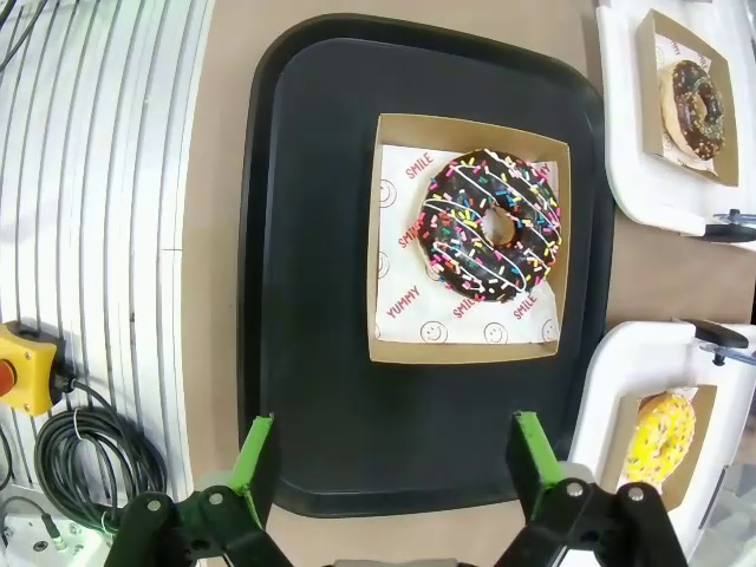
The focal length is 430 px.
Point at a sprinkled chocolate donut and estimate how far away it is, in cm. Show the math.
Position in the image: (481, 180)
Endpoints: (458, 159), (520, 291)
Size in the image = sqrt((520 - 458)^2 + (291 - 159)^2) = 146 px
Real size ≈ 8.9 cm
Depth = focal length * real size / size in the image = 430 * 8.9 / 146 = 26.2 cm
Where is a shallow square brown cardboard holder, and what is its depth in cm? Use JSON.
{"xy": [414, 130], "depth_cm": 24.8}
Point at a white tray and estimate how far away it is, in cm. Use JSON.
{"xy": [657, 194], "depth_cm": 31.3}
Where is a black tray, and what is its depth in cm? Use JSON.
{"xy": [382, 437], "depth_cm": 29.2}
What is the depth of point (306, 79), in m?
0.251
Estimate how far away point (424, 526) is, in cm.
31.0
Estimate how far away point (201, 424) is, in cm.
26.5
